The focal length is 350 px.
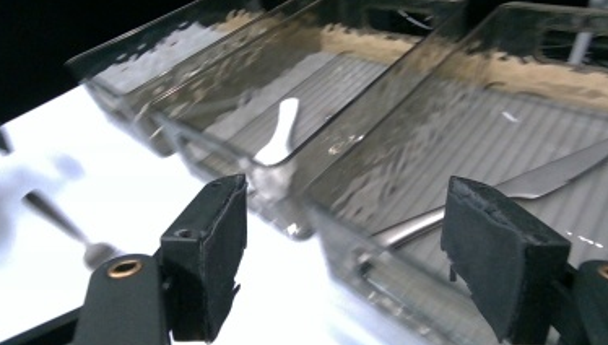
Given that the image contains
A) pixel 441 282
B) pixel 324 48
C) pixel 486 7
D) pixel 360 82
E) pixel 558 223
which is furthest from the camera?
pixel 486 7

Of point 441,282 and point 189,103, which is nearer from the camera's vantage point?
point 441,282

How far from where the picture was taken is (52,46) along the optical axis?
3.447 ft

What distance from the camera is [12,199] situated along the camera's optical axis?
0.365 m

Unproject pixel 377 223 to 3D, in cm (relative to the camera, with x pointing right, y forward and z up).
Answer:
(5.3, 25.1, -3.6)

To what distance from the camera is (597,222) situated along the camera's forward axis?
22.0 centimetres

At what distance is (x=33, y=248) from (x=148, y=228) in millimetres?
108

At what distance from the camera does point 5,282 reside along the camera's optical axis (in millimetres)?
285

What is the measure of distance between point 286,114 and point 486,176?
0.632 feet

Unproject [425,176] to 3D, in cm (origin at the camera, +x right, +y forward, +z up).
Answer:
(9.4, 27.2, -0.3)

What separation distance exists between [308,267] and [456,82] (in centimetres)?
18.8

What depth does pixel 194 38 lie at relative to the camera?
1.621ft

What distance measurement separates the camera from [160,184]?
33.4 cm

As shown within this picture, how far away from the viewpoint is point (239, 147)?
34.7 centimetres

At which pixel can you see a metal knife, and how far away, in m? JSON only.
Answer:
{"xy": [535, 179], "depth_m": 0.249}

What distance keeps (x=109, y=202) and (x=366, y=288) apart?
25.5 cm

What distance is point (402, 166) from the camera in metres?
0.260

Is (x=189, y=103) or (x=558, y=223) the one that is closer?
(x=558, y=223)
